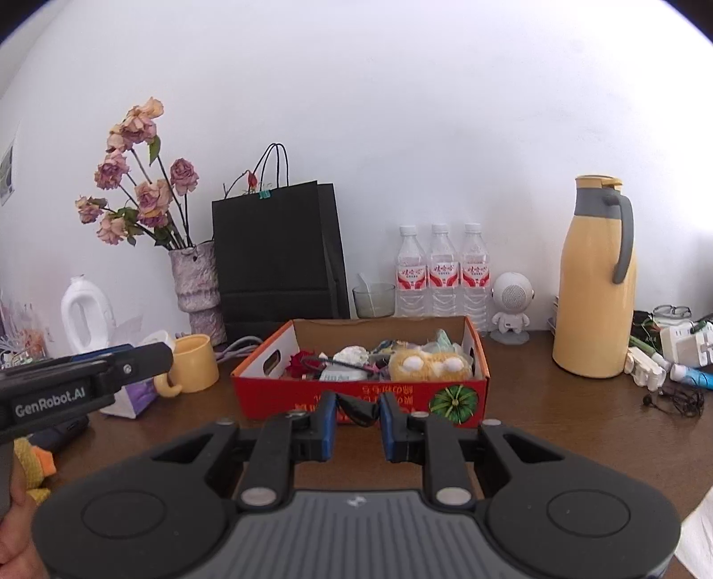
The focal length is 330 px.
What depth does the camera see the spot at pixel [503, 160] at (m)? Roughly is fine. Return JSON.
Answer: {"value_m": 0.55}
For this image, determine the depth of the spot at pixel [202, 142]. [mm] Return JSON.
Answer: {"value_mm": 670}
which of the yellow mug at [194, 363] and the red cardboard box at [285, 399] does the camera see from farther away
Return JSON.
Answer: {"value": "yellow mug"}
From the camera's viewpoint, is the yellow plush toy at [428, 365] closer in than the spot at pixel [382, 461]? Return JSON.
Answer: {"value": false}
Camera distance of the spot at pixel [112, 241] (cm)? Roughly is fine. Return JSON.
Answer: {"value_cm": 55}
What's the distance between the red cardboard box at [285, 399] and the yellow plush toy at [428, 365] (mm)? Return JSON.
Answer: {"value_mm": 184}
